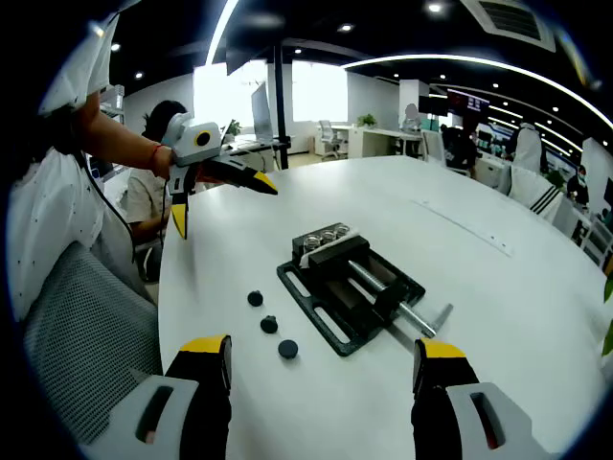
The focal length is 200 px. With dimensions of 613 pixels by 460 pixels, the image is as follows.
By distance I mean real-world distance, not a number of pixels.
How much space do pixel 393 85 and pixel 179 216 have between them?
688.4 cm

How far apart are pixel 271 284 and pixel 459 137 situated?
247.3 cm

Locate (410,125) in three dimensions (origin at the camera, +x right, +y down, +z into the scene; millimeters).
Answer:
(1948, -2401, 3352)

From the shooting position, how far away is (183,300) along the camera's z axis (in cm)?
22.3

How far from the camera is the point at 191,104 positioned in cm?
290.0

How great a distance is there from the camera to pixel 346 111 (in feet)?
14.840

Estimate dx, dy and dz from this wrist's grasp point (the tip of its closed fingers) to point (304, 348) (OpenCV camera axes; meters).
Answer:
(-0.015, 0.042, 0.053)

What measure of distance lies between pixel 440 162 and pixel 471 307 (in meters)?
2.081

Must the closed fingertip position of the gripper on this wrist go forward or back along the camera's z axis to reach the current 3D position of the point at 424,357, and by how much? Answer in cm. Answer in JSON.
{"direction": "back", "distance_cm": 2.3}

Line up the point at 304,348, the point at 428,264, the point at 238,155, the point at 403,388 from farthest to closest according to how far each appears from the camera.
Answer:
the point at 238,155 → the point at 428,264 → the point at 304,348 → the point at 403,388

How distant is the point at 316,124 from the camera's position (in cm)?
444.8

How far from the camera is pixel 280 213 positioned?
1.383ft

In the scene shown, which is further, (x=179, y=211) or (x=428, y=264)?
(x=428, y=264)

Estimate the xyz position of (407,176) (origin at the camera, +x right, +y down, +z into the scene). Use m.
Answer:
(0.335, -0.237, 0.662)

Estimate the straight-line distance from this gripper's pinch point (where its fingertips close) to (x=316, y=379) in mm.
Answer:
66

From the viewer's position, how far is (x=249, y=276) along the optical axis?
0.264 metres

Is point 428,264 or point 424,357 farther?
point 428,264

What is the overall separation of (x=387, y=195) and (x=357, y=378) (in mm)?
453

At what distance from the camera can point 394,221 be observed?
38.0 centimetres

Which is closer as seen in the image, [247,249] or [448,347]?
[448,347]

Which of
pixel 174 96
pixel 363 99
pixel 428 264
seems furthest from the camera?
pixel 363 99

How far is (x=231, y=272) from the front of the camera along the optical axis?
271mm

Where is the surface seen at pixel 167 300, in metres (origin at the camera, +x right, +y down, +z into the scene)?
(-0.209, 0.082, 0.221)

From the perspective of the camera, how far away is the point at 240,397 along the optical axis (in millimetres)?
132

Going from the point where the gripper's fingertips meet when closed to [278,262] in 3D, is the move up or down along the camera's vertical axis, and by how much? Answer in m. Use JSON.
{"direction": "up", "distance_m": 0.032}

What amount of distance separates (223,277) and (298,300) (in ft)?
0.383

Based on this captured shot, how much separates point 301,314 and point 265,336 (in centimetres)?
4.7
